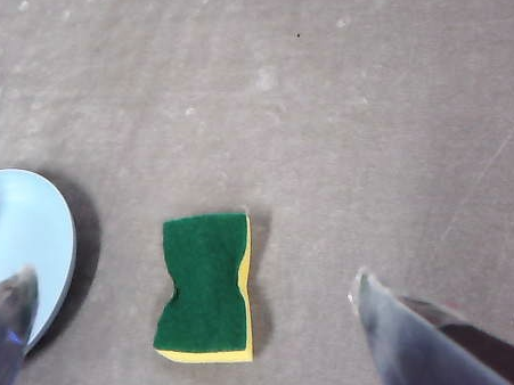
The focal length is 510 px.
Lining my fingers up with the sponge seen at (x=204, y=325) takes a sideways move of 0.004 metres right.
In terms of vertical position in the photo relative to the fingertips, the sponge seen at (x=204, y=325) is further down.
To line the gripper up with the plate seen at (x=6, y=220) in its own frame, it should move 0.181 metres left and 0.135 metres down.
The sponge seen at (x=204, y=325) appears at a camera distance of 0.344 metres.
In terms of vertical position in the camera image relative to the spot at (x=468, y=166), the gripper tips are further down.
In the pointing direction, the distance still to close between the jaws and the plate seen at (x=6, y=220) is 0.324 metres.
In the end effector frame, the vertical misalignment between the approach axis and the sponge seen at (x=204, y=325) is 0.140 metres down.
